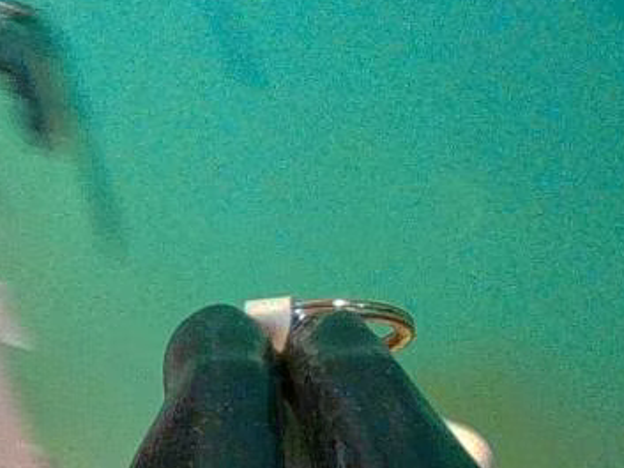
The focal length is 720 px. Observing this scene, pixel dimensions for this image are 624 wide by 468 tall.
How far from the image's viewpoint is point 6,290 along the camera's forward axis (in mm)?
361

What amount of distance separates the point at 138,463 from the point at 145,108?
0.156 metres

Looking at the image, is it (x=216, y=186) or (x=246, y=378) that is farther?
(x=216, y=186)

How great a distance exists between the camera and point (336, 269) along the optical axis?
0.587ft

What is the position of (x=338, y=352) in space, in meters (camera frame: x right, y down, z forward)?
(0.003, 0.013, 0.081)

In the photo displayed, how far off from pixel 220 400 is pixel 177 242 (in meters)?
0.156

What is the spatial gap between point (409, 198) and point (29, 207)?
194 mm

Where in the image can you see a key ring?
(407, 325)

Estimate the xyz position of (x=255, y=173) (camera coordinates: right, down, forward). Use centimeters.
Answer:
(-1.5, -1.5, 18.7)

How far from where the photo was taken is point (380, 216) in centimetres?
16.4

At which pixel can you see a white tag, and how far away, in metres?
(266, 313), 0.097 metres

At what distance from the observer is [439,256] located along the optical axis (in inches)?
6.20

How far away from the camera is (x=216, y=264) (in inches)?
8.36

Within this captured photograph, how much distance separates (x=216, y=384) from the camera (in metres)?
0.073

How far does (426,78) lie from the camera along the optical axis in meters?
0.145

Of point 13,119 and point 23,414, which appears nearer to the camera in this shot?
point 13,119

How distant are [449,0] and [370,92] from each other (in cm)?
2.5

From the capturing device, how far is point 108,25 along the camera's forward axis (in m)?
0.204

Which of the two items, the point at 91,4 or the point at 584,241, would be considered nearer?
the point at 584,241
